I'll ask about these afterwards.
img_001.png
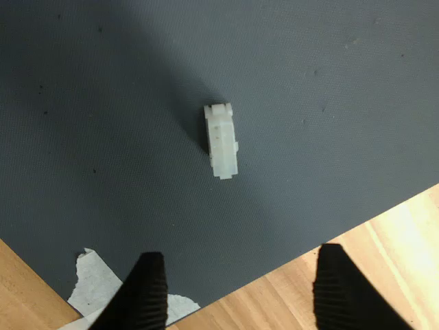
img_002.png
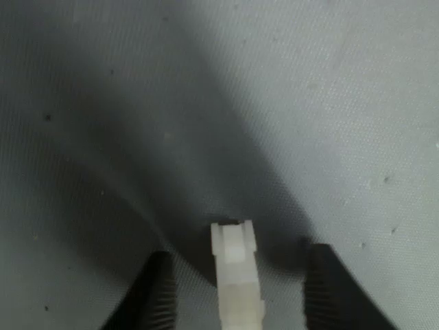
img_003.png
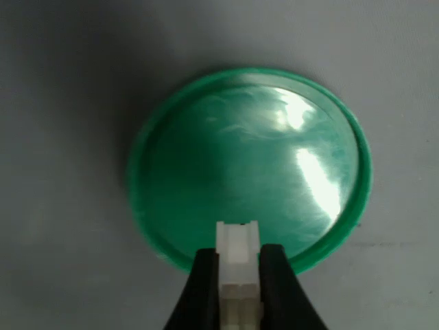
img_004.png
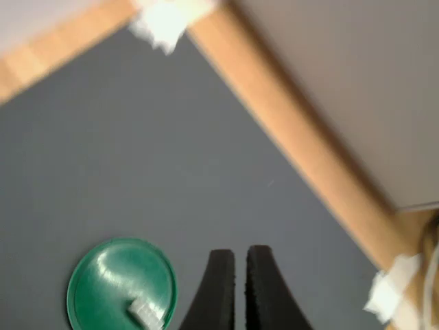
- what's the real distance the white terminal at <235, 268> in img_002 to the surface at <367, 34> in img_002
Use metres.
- 0.06 m
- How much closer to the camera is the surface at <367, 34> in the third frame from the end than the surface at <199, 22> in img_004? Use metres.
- 0.31 m
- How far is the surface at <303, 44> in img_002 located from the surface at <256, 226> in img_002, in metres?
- 0.05 m
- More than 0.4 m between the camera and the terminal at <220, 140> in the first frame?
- nope
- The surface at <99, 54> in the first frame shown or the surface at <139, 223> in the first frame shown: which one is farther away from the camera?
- the surface at <139, 223> in the first frame shown
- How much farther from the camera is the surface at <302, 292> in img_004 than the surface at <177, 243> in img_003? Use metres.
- 0.22 m
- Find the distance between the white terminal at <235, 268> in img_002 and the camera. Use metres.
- 0.10 m
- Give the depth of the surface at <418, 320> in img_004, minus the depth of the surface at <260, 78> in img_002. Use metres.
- 0.33 m
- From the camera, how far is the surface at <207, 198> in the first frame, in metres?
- 0.20 m
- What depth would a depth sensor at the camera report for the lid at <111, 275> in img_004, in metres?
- 0.32 m
